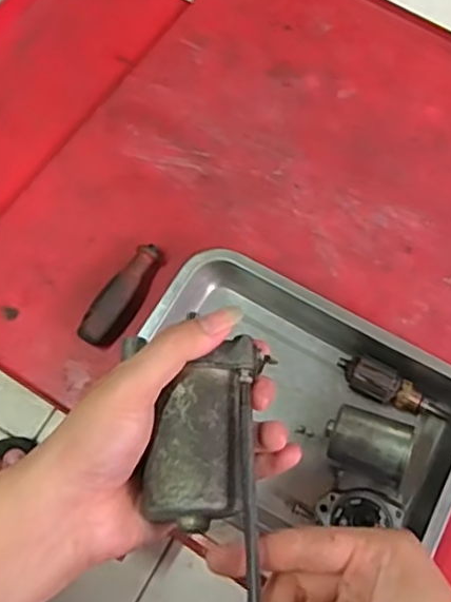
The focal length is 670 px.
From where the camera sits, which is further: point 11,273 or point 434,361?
point 11,273

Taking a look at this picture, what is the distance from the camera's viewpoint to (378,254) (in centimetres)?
68.6

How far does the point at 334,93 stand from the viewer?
2.440ft

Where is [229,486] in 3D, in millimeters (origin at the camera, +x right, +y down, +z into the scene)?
(3, 89, 337)

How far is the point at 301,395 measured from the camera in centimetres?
65.1

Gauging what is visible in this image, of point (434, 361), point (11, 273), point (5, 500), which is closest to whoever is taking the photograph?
point (5, 500)

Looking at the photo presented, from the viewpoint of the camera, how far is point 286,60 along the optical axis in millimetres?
762

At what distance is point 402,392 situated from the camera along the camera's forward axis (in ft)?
2.02

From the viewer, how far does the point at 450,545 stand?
608mm

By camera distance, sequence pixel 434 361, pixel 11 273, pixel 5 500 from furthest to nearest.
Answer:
pixel 11 273 > pixel 434 361 > pixel 5 500

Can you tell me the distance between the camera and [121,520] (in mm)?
343

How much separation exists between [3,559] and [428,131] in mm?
601

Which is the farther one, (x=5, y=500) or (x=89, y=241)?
(x=89, y=241)

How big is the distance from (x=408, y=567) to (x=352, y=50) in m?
0.61

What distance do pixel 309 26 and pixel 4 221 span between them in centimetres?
41.1

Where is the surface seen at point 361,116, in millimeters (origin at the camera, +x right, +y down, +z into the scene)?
(154, -208, 733)

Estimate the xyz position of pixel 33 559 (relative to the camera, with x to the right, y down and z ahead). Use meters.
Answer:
(-0.085, 0.114, 0.324)

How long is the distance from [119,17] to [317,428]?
0.52 m

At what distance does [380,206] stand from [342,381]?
193 mm

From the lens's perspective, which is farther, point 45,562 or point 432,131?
point 432,131

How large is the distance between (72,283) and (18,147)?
0.587 ft

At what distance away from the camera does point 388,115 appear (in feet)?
2.40

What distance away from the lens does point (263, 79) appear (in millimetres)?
756
